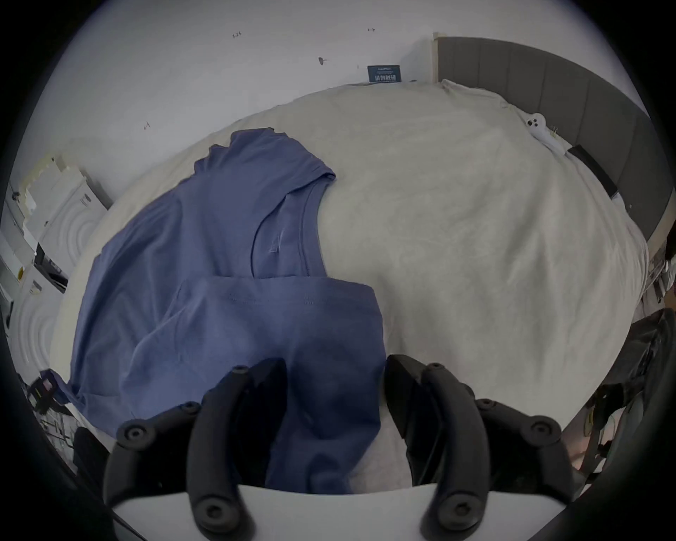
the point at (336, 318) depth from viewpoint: 15.8 cm
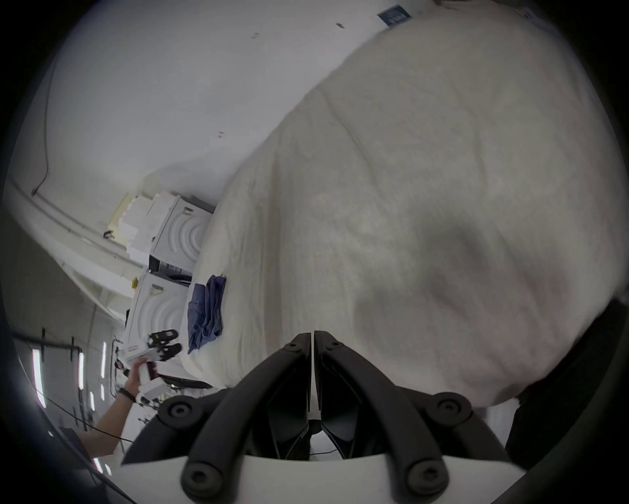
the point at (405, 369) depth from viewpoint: 11.1 cm
